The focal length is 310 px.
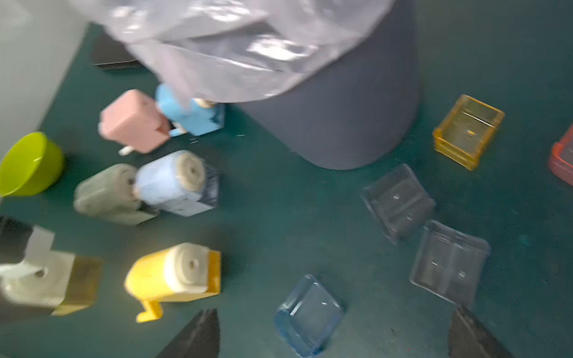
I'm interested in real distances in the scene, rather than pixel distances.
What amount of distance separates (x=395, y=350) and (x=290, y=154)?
24.3 centimetres

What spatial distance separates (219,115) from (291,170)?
6.05 inches

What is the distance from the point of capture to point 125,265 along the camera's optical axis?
490 mm

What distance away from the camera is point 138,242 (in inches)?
19.45

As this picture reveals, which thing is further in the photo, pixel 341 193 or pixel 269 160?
pixel 269 160

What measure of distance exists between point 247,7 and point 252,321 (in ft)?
1.068

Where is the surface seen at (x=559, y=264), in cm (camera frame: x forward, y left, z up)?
(24.9, -24.3, -7.2)

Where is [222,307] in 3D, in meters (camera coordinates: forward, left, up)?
(0.396, 0.073, -0.141)

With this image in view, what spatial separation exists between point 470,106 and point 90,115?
69.7 cm

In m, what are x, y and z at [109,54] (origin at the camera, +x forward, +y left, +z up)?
(0.701, 0.374, 0.253)

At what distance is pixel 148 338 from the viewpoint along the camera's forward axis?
17.00 inches

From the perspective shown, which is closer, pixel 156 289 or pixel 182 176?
pixel 156 289

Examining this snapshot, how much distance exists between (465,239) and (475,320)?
238 mm

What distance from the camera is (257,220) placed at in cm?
41.1

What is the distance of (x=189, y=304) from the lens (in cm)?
41.8

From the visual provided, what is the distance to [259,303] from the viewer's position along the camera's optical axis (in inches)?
14.71

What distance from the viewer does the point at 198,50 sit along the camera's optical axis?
0.178m

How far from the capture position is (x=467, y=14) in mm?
359

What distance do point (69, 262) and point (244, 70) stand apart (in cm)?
29.0

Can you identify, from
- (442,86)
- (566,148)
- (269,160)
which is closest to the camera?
(566,148)

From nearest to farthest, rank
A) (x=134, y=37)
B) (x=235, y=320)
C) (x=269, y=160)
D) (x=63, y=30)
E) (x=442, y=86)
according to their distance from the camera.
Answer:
(x=134, y=37) → (x=442, y=86) → (x=235, y=320) → (x=269, y=160) → (x=63, y=30)

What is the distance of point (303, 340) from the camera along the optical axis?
33.8 centimetres
